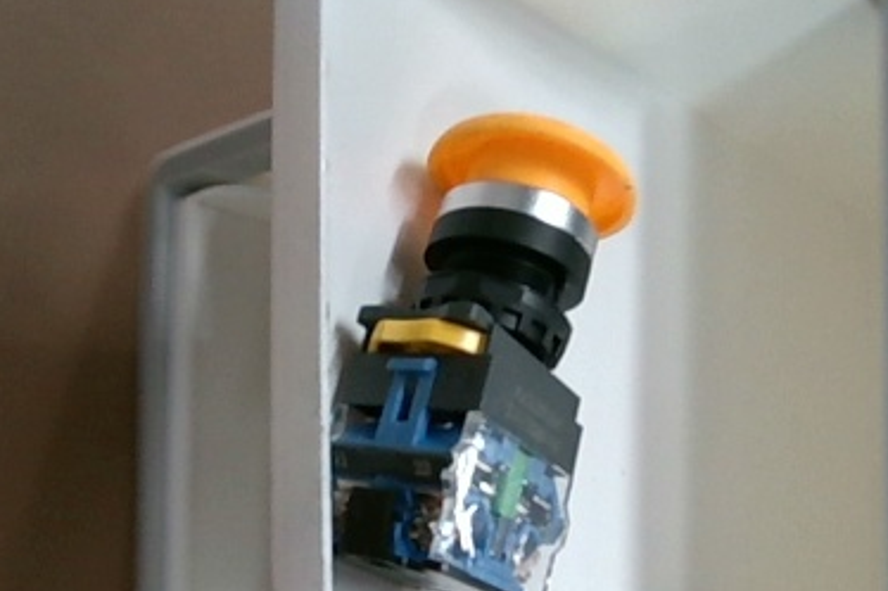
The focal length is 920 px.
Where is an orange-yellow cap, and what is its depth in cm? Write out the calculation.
Pixel: (528, 150)
Opposite edges: (439, 138), (636, 194)
Size in pixels = sqrt((636 - 439)^2 + (194 - 138)^2) = 205 px
Physical size: about 4.3 cm
Distance = focal length * physical size / size in pixels = 920 * 4.3 / 205 = 19.3 cm
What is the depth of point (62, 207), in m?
0.356
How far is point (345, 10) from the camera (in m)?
0.193
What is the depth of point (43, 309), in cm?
35.1
